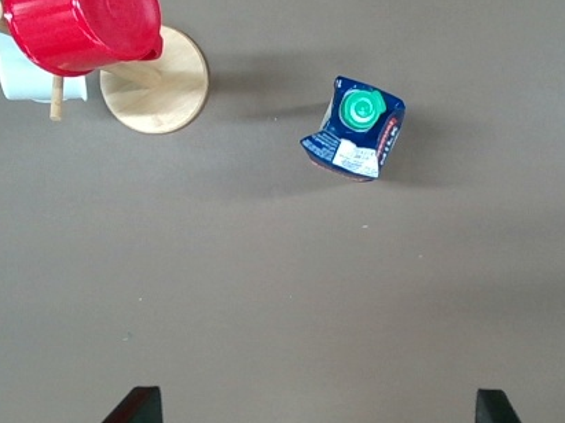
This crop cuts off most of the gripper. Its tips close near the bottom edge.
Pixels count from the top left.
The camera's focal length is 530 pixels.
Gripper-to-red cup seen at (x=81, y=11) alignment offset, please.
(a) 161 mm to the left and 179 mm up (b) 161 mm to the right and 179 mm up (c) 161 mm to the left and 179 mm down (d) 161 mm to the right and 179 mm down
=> a
